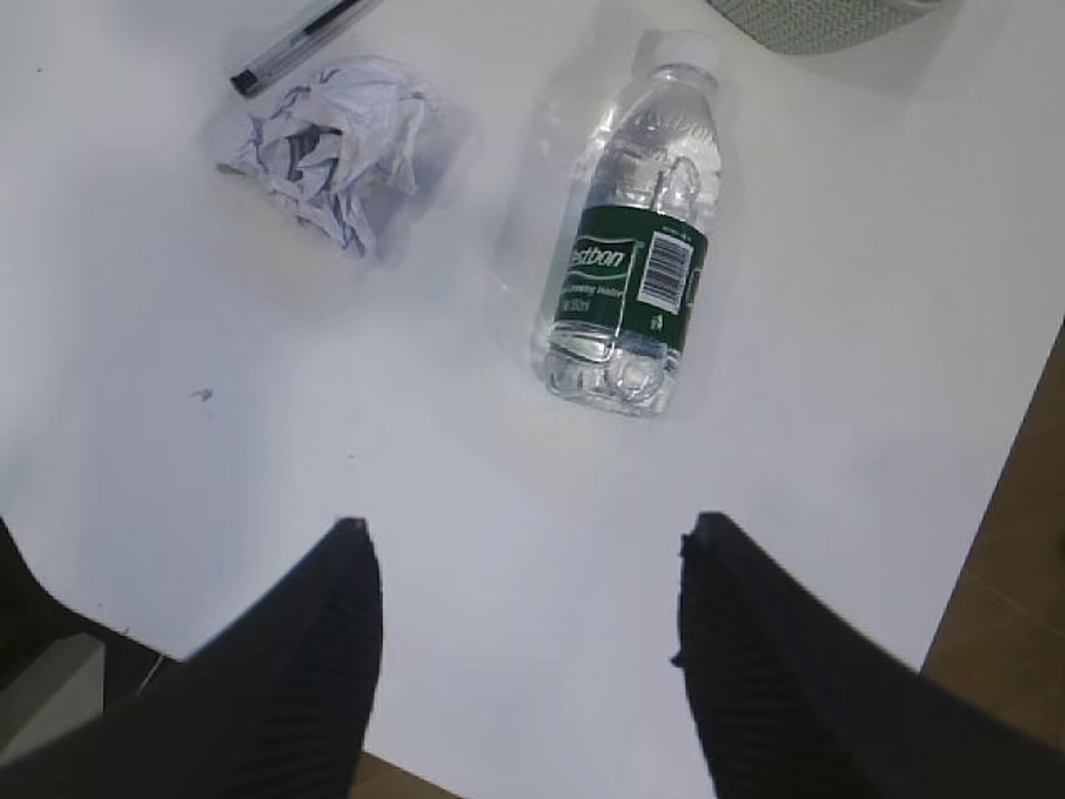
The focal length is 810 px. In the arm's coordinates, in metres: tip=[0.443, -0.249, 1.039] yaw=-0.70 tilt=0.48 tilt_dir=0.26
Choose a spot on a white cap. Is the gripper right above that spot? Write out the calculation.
White cap: at (693, 49)
Going straight down, the gripper lands at: (352, 407)
Offset right in the picture ≈ 0.154 m
Offset up in the picture ≈ 0.162 m
Picture right, in the arm's axes = (cos(yaw), sin(yaw)) = (cos(-0.70), sin(-0.70)) = (0.765, -0.644)
Picture up, in the arm's axes = (-sin(yaw), cos(yaw)) = (0.644, 0.765)
Move = offset right × picture right + offset up × picture up = 0.154 × (0.765, -0.644) + 0.162 × (0.644, 0.765) = (0.222, 0.025) m
Goal = tip + move = (0.443, -0.249) + (0.222, 0.025) = (0.665, -0.224) m
Length of the move = √(0.222² + 0.025²) = 0.223 m
Lined up (within 0.02 m)? 0.223 ≥ 0.02, so no
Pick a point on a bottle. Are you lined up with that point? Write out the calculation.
Bottle: at (616, 340)
Going straight down, the gripper lands at: (352, 407)
Offset right in the picture ≈ 0.105 m
Offset up in the picture ≈ 0.029 m
Picture right, in the arm's axes = (cos(yaw), sin(yaw)) = (cos(-0.70), sin(-0.70)) = (0.765, -0.644)
Picture up, in the arm's axes = (-sin(yaw), cos(yaw)) = (0.644, 0.765)
Move = offset right × picture right + offset up × picture up = 0.105 × (0.765, -0.644) + 0.029 × (0.644, 0.765) = (0.099, -0.045) m
Goal = tip + move = (0.443, -0.249) + (0.099, -0.045) = (0.542, -0.294) m
Length of the move = √(0.099² + (-0.045)²) = 0.109 m
Lined up (within 0.02 m)? 0.109 ≥ 0.02, so no
